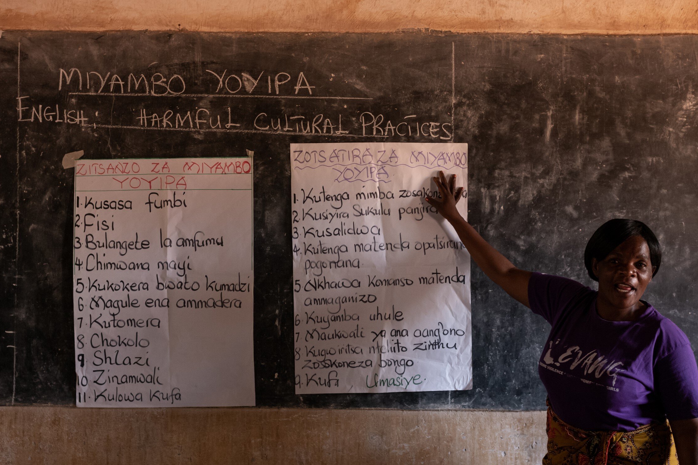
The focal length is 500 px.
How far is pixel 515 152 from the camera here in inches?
102

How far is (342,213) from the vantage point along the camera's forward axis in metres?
2.55

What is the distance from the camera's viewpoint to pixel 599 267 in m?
2.05

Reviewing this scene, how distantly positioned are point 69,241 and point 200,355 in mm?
897

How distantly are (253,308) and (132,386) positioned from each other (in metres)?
0.74

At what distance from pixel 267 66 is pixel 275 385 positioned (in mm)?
1655

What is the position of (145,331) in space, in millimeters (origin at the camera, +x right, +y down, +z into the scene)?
(-1054, 509, 2539)

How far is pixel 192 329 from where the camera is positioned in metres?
2.55

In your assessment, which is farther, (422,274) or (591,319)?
(422,274)

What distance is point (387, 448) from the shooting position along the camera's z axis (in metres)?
2.64

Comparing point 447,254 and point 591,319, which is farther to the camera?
point 447,254

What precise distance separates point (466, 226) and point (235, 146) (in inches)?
48.8

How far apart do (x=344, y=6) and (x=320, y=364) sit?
1.87 metres

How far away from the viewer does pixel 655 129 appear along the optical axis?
2622 millimetres

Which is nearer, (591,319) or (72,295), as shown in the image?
(591,319)

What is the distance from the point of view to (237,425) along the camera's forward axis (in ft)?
8.51

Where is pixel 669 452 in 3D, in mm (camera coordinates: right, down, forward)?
(1208, 828, 1968)

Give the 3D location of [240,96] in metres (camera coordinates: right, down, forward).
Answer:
(-0.56, -0.70, 2.51)

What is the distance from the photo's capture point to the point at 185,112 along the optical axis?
8.19 feet

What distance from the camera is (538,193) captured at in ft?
8.59

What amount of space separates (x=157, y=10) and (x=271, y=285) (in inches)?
60.8
